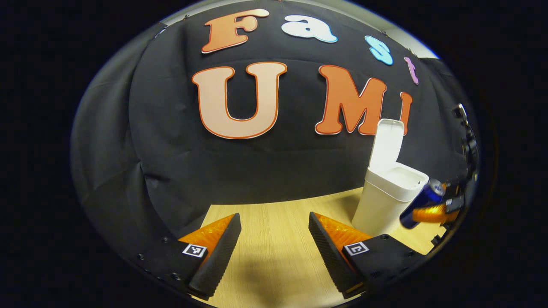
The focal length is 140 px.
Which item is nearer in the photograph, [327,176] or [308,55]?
[308,55]

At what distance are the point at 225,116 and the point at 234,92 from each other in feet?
0.315

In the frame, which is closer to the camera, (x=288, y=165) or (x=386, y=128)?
(x=386, y=128)

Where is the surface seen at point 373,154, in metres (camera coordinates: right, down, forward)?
(0.331, -0.011, 0.370)

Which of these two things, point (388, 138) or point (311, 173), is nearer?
point (388, 138)

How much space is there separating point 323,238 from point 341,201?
646 mm

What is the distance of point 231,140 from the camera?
0.472 metres

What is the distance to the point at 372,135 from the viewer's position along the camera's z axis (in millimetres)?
523

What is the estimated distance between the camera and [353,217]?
456 millimetres

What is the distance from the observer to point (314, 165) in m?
0.561

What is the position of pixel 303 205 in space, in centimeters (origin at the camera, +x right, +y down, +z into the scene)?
(14.7, 27.2, 62.6)

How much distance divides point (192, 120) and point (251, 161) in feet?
0.963

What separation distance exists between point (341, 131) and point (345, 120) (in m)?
0.057

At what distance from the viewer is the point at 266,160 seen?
20.69 inches

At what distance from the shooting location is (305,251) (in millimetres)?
378

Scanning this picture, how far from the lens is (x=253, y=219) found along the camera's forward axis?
553 mm

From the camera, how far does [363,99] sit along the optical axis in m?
0.435

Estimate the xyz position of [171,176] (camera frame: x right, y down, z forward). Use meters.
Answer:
(-0.400, 0.086, 0.422)

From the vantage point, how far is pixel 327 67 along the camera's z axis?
368mm

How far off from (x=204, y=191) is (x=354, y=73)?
889mm

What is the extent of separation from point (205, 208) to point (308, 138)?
0.612 meters
